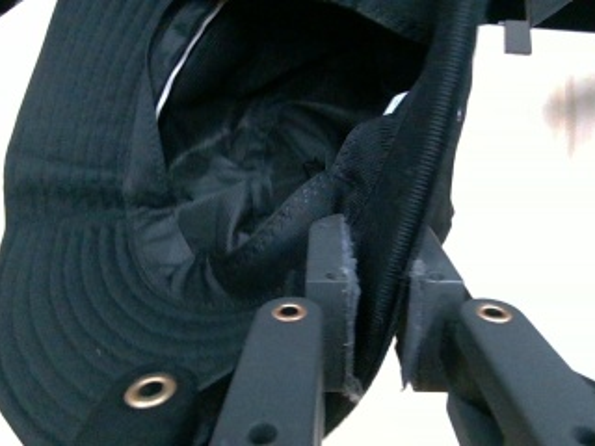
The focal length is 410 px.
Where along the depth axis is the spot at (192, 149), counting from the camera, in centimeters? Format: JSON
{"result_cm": 25.9}
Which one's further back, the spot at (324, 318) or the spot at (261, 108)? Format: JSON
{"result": "spot at (261, 108)"}
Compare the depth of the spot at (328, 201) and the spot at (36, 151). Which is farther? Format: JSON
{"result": "spot at (36, 151)"}
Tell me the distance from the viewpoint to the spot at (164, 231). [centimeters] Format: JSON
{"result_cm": 23.9}
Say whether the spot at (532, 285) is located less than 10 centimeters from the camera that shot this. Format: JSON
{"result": false}
